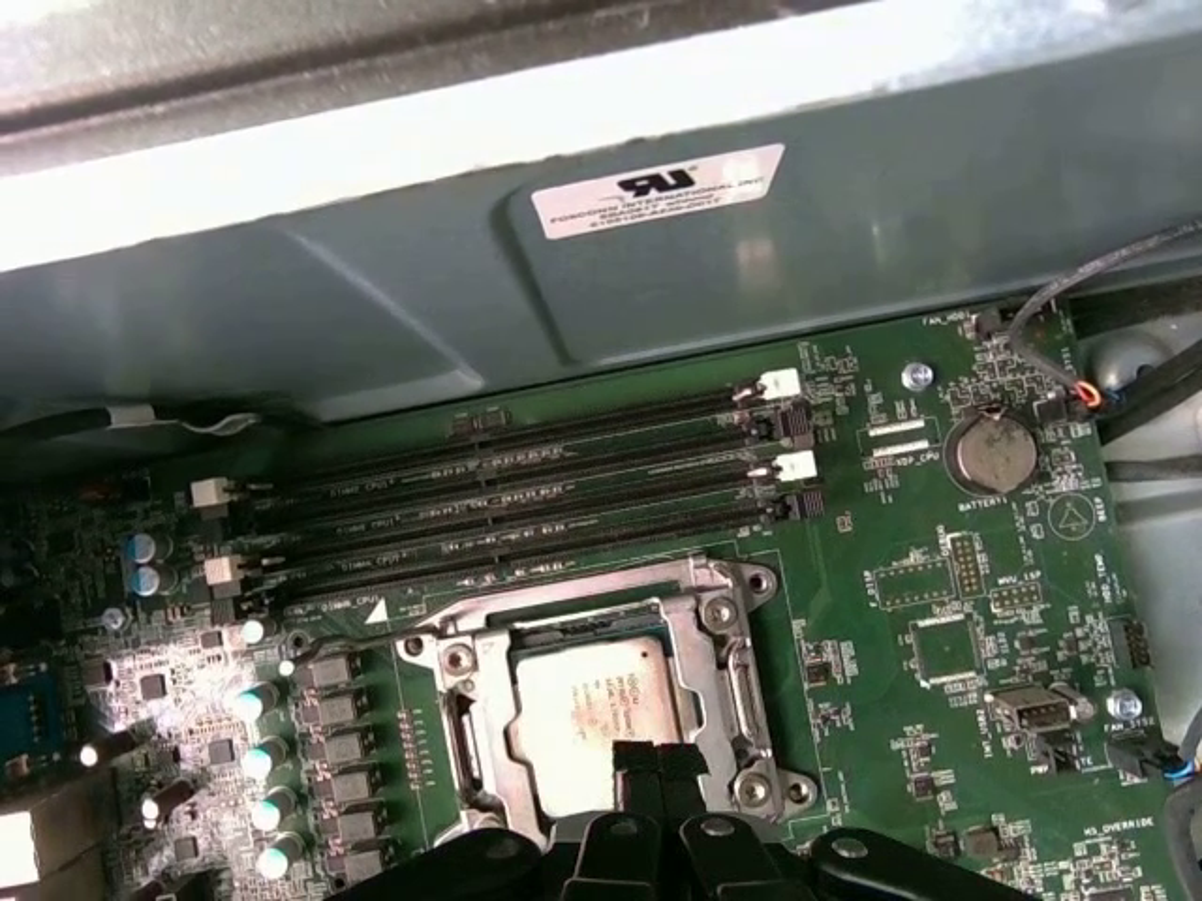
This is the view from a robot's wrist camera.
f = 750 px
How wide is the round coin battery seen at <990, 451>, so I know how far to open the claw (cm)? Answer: 2.2 cm
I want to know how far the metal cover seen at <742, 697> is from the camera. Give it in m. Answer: 0.190 m
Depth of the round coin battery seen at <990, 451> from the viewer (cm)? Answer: 19.0 cm
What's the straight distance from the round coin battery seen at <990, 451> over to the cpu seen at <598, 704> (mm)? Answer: 120 mm
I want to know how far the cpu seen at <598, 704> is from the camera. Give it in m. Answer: 0.190 m
